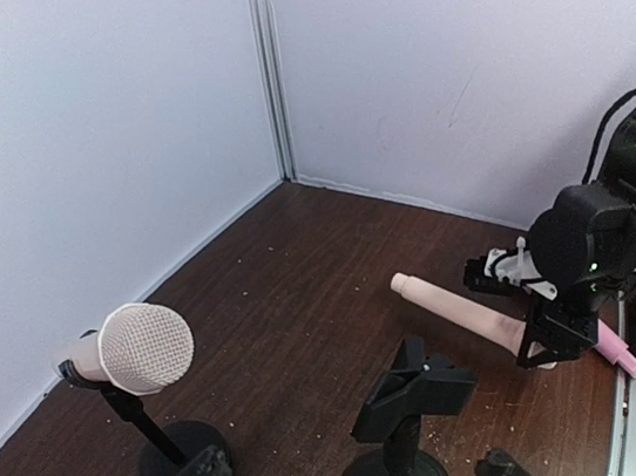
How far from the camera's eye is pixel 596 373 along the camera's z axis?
0.385m

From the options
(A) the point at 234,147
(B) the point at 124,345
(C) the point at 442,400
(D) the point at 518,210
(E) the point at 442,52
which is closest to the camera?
(B) the point at 124,345

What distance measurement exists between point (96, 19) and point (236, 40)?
0.306m

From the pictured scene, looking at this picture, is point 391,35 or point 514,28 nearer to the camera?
point 514,28

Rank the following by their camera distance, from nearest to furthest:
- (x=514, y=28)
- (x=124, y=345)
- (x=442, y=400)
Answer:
(x=124, y=345)
(x=442, y=400)
(x=514, y=28)

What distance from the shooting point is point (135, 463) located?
382 mm

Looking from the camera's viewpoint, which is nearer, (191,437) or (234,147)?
(191,437)

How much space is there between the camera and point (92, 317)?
22.47 inches

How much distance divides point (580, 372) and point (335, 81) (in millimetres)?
673

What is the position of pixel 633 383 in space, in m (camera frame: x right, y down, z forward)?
(0.390, 0.177, 0.357)

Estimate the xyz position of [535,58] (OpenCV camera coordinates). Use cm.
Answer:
(34.3, -29.8, 52.6)

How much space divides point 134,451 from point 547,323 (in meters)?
0.477

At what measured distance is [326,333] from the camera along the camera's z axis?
1.692ft

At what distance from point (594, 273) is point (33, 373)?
0.707 metres

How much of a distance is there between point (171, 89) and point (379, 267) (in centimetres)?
46.7

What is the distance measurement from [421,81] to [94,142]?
0.559 m

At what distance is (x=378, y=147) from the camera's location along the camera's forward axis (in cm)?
79.3

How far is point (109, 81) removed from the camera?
524mm

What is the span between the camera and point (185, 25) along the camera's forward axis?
0.611 meters

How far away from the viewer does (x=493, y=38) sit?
549mm

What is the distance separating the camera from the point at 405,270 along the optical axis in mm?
596

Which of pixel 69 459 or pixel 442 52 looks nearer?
pixel 69 459

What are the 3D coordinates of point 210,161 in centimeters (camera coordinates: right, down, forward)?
(-20.8, -15.0, 74.0)
